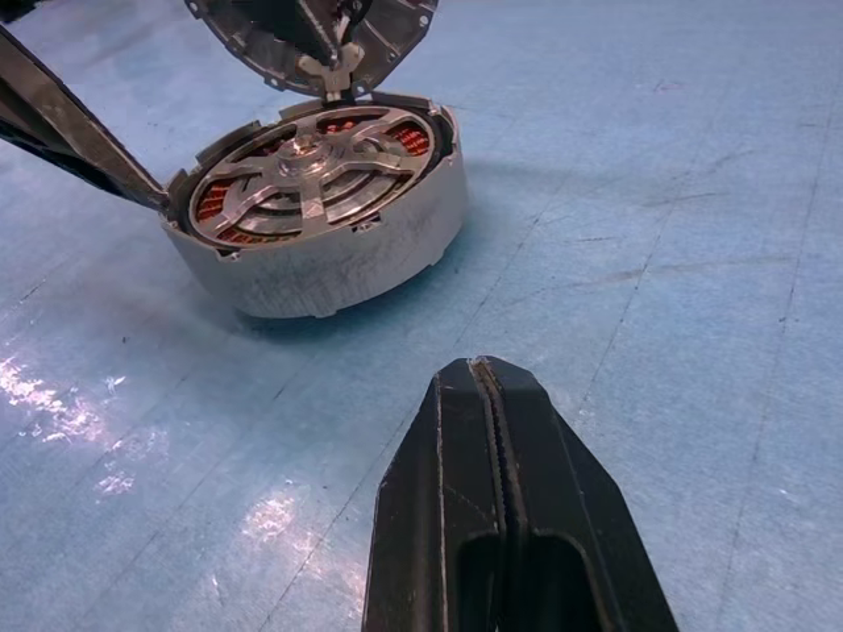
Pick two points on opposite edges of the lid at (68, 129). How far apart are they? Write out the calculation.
True size ≈ 1.9 cm
Opposite edges: (41, 157), (88, 110)
Size in pixels = sqrt((88 - 41)^2 + (157 - 110)^2) = 66 px
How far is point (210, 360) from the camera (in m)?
0.164
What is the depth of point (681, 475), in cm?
11.0
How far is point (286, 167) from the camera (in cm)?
17.0
